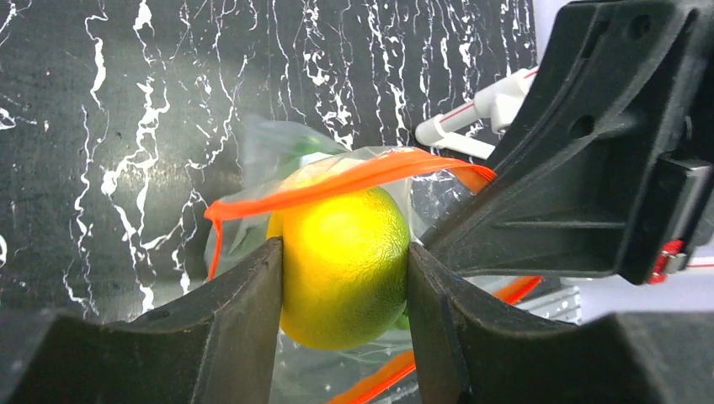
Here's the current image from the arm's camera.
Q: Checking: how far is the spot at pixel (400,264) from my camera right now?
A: approximately 13.2 centimeters
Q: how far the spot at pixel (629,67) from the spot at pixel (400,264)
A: approximately 9.7 centimeters
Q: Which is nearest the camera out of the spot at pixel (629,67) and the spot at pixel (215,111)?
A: the spot at pixel (629,67)
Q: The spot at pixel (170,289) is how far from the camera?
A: approximately 34.1 centimeters
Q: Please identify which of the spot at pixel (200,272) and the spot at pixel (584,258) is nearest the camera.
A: the spot at pixel (584,258)
